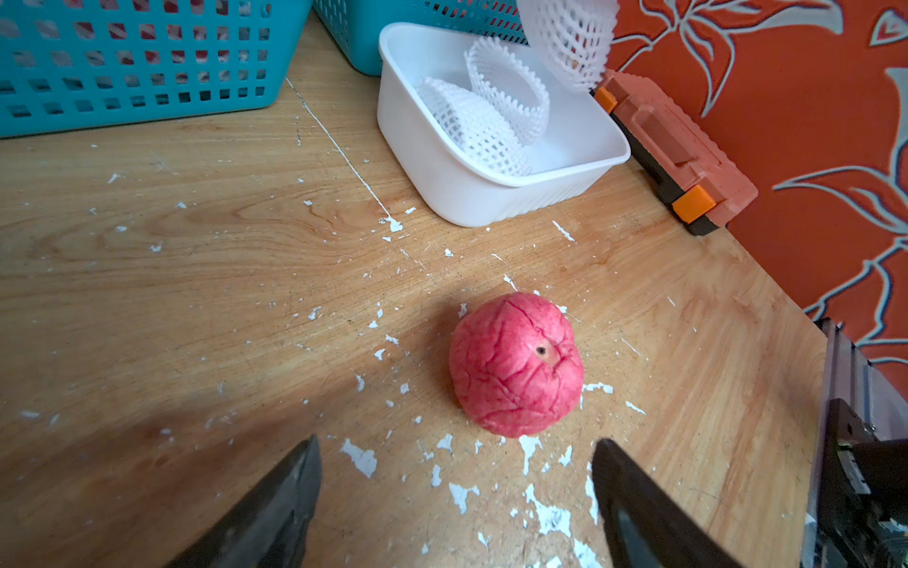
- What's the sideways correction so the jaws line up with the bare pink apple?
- Looks like 0.026 meters right.
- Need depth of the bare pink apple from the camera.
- Somewhere near 0.145 meters.
